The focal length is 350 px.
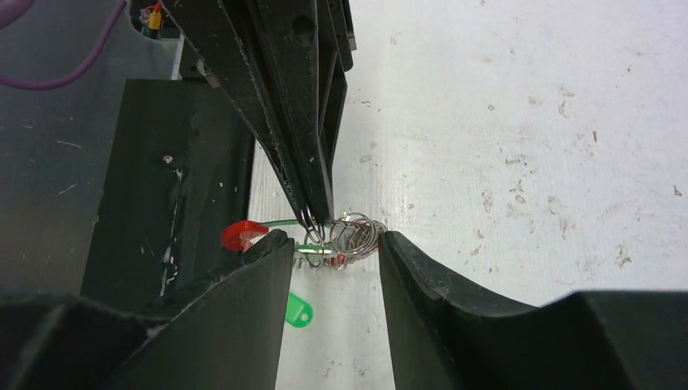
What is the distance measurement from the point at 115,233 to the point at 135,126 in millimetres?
106

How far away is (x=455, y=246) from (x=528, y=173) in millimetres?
107

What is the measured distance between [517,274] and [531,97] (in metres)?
0.186

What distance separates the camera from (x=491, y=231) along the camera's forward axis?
0.328m

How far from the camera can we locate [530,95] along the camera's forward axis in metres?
0.370

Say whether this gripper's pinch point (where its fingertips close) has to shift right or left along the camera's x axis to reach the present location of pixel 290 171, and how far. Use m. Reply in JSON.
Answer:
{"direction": "left", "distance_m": 0.018}

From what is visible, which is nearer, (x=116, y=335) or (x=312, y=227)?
(x=116, y=335)

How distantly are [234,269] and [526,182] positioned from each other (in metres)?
0.324

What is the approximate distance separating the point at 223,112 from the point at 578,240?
0.364 metres

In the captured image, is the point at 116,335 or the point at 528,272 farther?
the point at 528,272

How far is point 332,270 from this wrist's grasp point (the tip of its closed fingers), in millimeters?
171

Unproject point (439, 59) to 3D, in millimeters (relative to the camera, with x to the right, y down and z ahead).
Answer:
(106, -145, 379)

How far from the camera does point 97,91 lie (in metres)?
0.355

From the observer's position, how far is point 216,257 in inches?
12.32

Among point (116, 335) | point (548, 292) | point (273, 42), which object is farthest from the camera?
point (548, 292)

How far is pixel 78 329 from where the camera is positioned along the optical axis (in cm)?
3.3

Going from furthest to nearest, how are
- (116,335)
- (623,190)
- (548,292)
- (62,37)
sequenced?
(62,37) > (623,190) > (548,292) > (116,335)

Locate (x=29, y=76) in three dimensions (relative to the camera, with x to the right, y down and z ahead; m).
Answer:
(-0.320, -0.120, 0.357)

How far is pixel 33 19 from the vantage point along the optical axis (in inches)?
14.81

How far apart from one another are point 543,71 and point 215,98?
350mm

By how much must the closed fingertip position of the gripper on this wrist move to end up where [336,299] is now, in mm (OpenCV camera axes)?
(-1, 73, 157)

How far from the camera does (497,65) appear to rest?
38.0 cm

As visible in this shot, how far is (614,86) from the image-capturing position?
14.84 inches

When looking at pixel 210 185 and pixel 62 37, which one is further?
pixel 62 37

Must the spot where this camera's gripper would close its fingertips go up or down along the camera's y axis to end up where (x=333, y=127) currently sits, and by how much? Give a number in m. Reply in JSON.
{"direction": "up", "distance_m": 0.052}

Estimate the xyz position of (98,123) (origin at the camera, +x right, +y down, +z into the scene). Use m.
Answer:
(-0.240, -0.070, 0.345)

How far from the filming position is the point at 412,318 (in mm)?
86
